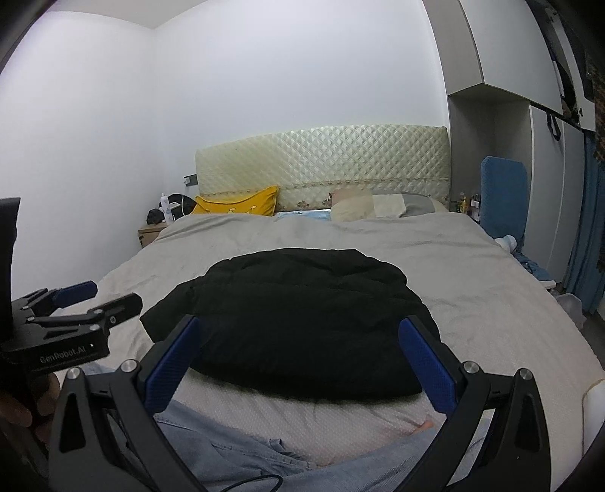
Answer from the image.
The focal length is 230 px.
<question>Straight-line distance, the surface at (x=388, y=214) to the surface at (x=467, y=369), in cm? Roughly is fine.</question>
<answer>113 cm</answer>
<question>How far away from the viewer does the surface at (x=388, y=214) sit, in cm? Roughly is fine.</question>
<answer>110 cm</answer>
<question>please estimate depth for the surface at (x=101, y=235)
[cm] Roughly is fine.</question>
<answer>117 cm</answer>
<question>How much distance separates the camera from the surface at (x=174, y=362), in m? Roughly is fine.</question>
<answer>0.08 m</answer>
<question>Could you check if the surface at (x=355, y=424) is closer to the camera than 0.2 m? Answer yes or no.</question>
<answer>No</answer>
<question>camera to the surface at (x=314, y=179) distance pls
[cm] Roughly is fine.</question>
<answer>143 cm</answer>
